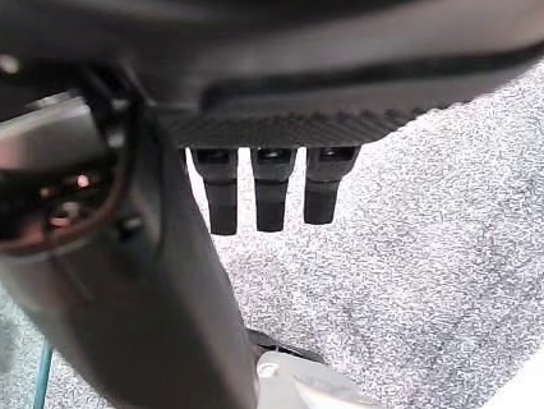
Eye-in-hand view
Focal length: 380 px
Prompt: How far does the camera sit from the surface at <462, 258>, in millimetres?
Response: It's 626 mm away.

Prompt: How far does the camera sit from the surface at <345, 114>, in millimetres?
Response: It's 74 mm away.

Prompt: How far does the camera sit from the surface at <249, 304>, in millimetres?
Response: It's 607 mm away.

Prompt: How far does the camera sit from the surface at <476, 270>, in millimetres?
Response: It's 621 mm away.

